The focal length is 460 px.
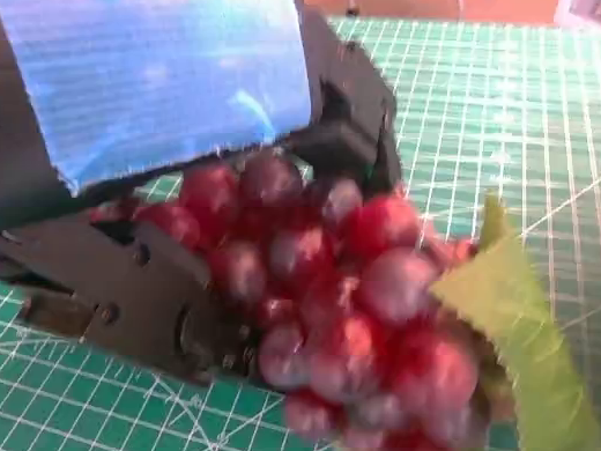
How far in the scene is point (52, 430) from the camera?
0.449 ft

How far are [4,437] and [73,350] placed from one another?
31 mm

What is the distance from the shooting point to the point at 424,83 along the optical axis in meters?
0.254

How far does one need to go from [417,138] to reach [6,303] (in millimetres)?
190

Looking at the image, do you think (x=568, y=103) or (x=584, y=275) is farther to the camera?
(x=568, y=103)

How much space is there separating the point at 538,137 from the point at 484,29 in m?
0.118

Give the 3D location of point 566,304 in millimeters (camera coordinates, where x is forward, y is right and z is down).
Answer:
(149, 91, 27)

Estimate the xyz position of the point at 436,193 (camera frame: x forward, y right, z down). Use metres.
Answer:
(0.192, 0.058, -0.013)

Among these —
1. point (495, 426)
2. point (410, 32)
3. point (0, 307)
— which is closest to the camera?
point (495, 426)

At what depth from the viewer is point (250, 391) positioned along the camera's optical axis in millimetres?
139

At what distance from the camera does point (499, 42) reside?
0.281 meters

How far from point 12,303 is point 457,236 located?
6.78 inches

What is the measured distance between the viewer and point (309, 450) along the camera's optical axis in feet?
0.409

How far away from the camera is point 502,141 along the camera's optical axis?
212 millimetres

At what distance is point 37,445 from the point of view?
0.134m

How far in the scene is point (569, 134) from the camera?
0.212 metres

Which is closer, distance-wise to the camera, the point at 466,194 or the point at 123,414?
the point at 123,414
